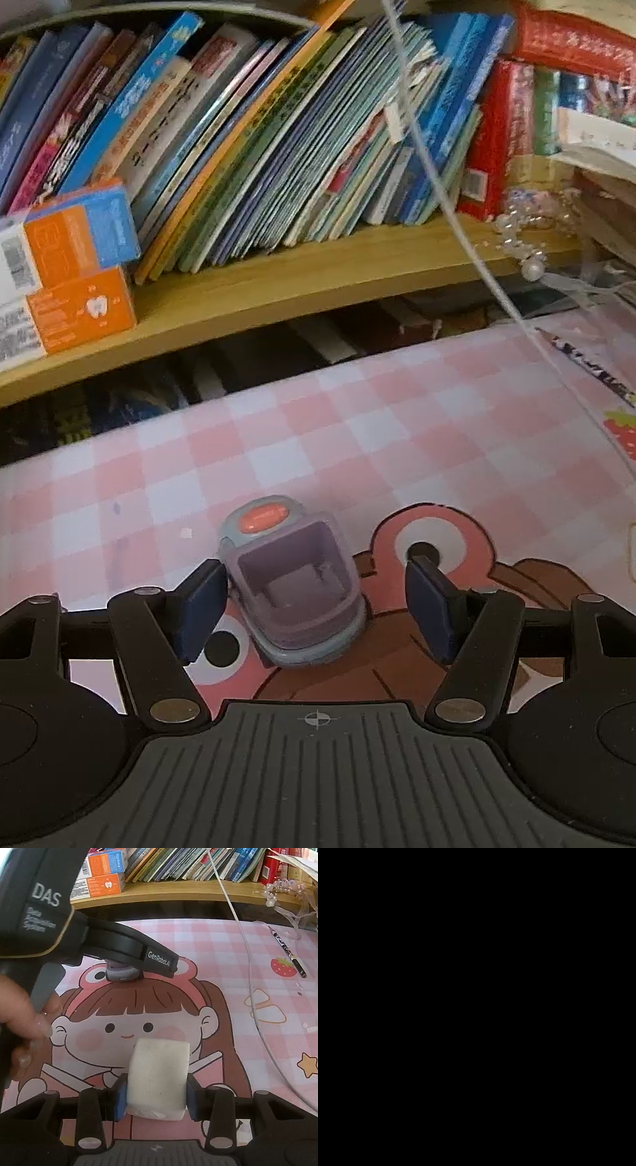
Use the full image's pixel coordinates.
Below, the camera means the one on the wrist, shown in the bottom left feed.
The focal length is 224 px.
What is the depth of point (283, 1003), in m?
0.21
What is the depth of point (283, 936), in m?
0.29
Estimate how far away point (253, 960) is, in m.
0.26
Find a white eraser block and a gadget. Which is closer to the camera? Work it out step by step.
White eraser block: pixel (159, 1077), depth ≈ 12.9 cm
Gadget: pixel (119, 973), depth ≈ 23.0 cm
Compare the depths: 12.9 < 23.0
Closer to the camera: white eraser block
